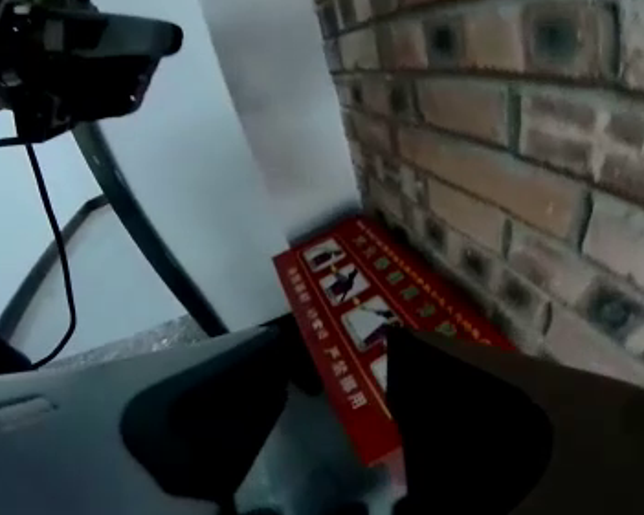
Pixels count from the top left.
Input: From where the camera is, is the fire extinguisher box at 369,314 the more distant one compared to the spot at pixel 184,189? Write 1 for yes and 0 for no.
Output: 0
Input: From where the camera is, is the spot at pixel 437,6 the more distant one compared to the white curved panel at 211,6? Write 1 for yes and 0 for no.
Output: 0
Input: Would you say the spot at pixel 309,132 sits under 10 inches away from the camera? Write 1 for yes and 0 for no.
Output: 0
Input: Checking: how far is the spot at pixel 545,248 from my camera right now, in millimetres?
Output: Its depth is about 197 millimetres.
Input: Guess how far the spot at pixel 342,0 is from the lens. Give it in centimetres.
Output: The spot at pixel 342,0 sits about 25.2 centimetres away.
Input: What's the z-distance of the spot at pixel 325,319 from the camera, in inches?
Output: 15.9 inches.
